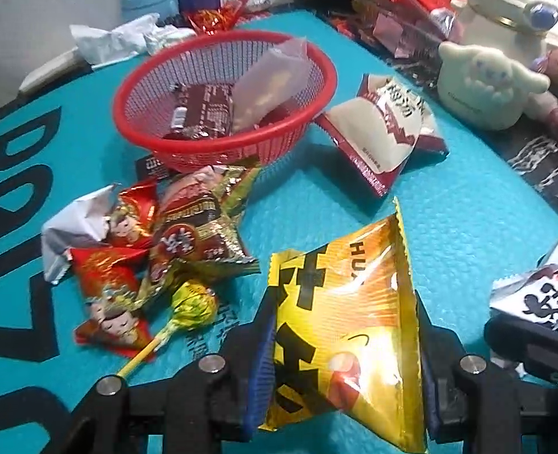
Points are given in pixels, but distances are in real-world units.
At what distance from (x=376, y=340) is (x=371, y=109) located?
180 millimetres

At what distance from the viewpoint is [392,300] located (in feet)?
0.302

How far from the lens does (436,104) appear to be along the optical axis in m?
0.301

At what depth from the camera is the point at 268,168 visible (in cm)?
27.1

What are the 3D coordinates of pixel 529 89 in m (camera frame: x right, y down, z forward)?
(0.203, -0.113, 0.219)

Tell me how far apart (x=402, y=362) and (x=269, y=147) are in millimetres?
174

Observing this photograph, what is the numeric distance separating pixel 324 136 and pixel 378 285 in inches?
8.48

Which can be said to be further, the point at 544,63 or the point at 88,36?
the point at 88,36

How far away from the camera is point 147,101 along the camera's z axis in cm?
28.7

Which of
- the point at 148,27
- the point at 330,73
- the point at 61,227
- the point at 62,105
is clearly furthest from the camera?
the point at 148,27

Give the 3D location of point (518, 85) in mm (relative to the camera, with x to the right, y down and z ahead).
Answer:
(195, -117, 223)

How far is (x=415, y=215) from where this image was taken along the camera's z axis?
234 mm

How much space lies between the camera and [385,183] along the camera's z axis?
0.717 ft

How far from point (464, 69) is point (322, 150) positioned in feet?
0.468

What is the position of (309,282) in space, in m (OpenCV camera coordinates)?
(0.009, 0.017, 0.104)

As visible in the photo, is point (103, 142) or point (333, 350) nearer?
point (333, 350)

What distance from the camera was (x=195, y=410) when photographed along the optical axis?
6.7cm

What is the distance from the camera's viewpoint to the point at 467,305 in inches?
7.52

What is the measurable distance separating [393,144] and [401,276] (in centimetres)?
14.9

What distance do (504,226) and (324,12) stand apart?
435mm

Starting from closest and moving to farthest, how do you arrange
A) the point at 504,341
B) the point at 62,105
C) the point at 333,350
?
the point at 333,350, the point at 504,341, the point at 62,105

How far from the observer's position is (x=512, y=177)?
24.3 centimetres
